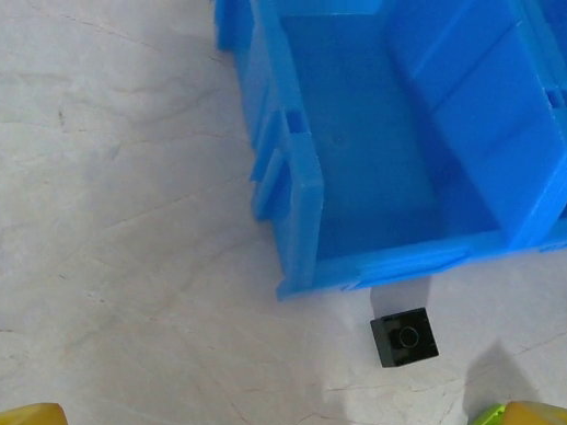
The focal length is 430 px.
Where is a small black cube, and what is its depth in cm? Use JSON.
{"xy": [403, 336], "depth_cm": 27.2}
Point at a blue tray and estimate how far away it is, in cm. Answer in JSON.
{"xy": [423, 137], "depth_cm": 32.1}
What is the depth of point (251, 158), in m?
0.301
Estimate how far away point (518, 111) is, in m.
0.233
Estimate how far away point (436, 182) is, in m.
0.316
